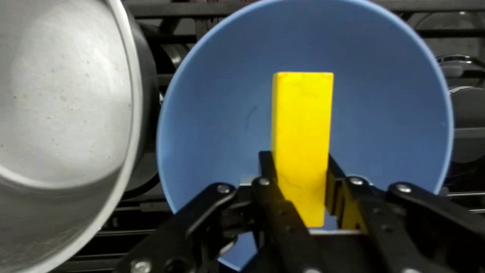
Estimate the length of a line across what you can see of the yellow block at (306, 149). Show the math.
Physical size ≈ 3.0 cm
Edge pixels: (271, 149), (329, 150)
Size in pixels = √((329 - 271)² + (150 - 149)²) = 58 px
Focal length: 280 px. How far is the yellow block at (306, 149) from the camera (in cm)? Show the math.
Depth = focal length · physical size / size in pixels = 280 · 3.0 / 58 = 14.5 cm
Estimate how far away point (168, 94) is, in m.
0.155
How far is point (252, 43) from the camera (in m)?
0.172
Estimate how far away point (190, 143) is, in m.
0.187
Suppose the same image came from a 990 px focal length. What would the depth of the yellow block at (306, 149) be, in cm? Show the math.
Depth = focal length · physical size / size in pixels = 990 · 3.0 / 58 = 51.2 cm
